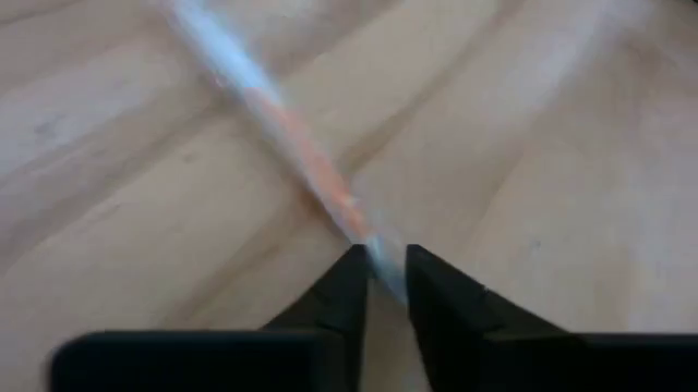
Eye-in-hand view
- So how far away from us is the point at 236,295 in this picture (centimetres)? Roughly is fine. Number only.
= 9
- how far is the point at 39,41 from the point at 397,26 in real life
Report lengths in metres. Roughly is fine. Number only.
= 0.14
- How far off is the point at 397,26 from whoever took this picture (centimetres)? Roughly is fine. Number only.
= 17
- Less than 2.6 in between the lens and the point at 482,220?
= no
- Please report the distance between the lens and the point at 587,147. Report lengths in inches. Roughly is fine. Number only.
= 7
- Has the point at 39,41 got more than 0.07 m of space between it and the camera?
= yes
